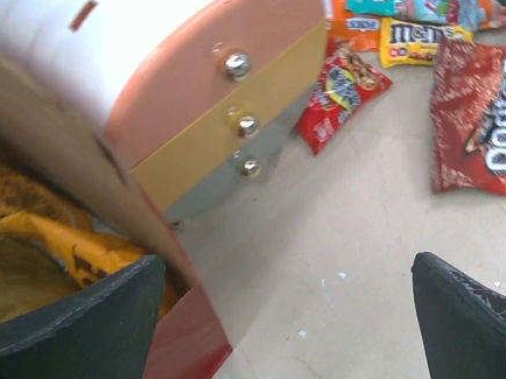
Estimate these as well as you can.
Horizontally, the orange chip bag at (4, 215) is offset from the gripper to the left.
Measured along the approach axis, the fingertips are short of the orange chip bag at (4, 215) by 13 cm.
